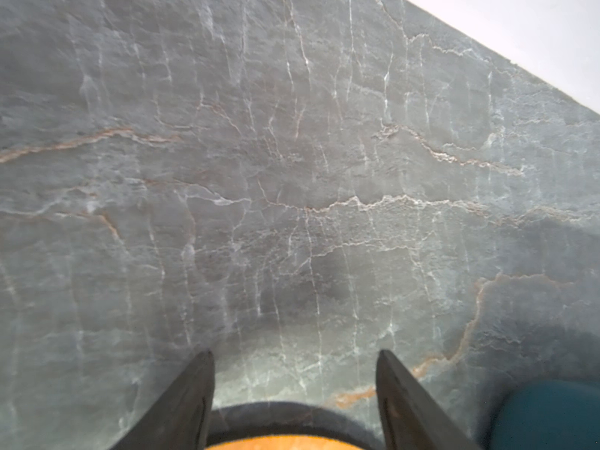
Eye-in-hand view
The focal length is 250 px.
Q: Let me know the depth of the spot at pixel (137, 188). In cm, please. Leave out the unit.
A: 8.6
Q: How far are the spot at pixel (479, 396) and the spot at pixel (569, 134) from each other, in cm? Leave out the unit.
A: 17.0
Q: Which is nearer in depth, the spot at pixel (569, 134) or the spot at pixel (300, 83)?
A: spot at pixel (300, 83)
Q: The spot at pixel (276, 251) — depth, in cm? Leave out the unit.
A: 10.4
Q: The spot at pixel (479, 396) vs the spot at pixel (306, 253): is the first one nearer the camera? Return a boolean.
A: False
